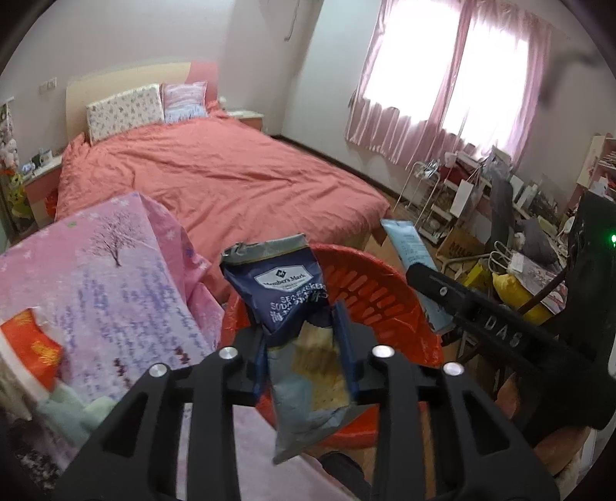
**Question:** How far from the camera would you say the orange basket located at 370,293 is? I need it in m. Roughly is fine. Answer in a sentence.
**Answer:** Looking through the camera, the orange basket located at 370,293 is about 0.4 m away.

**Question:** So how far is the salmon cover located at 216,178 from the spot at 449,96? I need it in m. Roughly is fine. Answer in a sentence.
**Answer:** The segment joining the salmon cover located at 216,178 and the spot at 449,96 has a length of 2.0 m.

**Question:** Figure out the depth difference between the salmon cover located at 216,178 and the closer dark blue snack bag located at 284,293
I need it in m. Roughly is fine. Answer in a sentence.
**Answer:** Along the optical axis, the salmon cover located at 216,178 lies beyond the dark blue snack bag located at 284,293 by 0.9 m.

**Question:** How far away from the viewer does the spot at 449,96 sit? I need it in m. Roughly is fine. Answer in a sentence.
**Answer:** The camera's distance to the spot at 449,96 comes out to 1.4 m.

